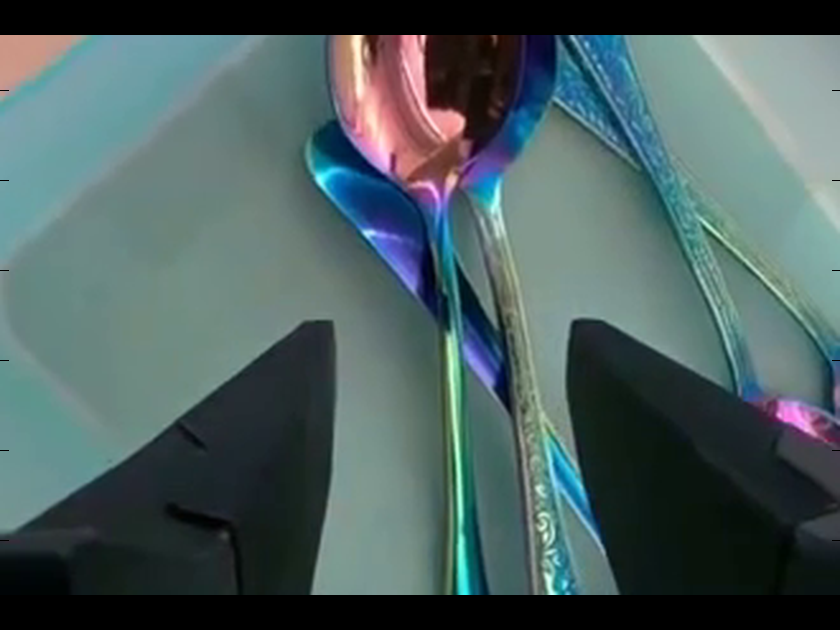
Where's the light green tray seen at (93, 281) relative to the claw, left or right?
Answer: Left.
